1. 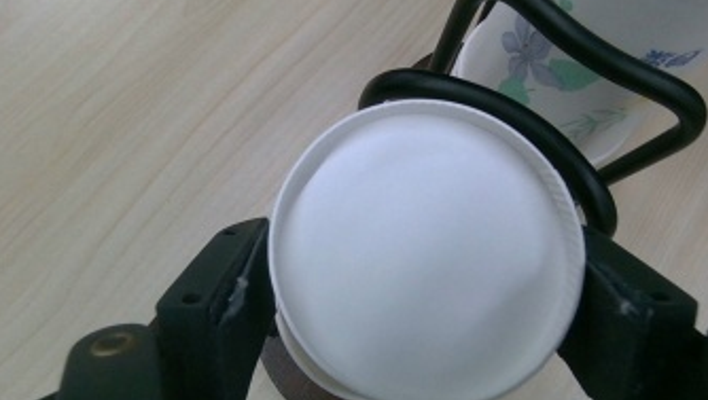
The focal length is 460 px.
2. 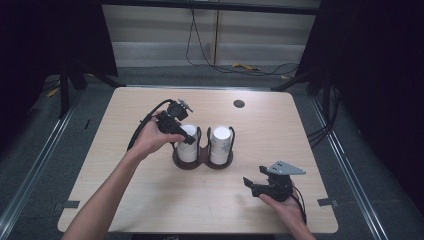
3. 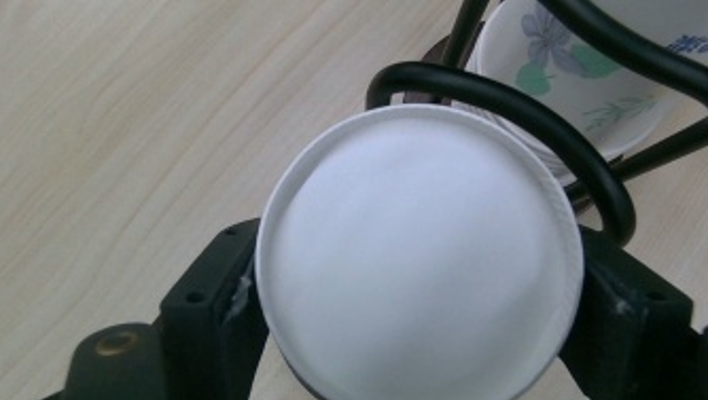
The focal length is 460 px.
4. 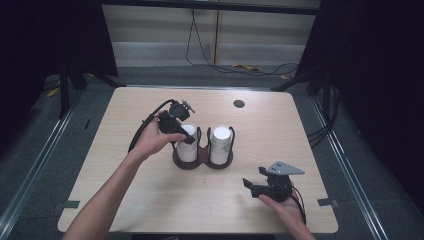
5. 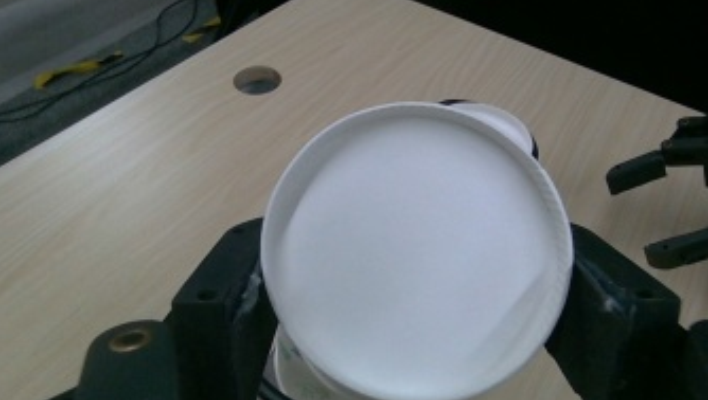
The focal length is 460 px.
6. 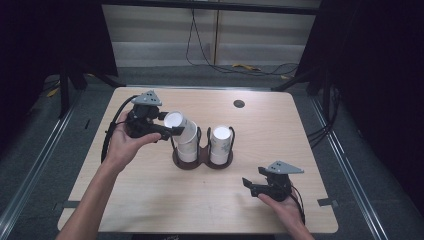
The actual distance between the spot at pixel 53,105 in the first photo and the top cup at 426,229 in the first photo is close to 23.0 centimeters.
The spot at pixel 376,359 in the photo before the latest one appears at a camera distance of 7.7 centimeters.
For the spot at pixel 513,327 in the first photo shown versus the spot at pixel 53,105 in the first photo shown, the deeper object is the spot at pixel 53,105 in the first photo shown.
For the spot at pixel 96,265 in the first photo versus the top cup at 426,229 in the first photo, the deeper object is the spot at pixel 96,265 in the first photo.
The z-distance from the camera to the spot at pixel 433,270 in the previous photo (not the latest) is 7.8 centimeters.
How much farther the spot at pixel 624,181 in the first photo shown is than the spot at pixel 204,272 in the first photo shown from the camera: 16.2 centimeters.
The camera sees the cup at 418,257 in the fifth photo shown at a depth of 7.9 centimeters.
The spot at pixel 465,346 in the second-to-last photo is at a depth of 7.6 centimeters.
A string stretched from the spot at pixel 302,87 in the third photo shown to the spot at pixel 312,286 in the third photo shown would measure 17.4 centimeters.
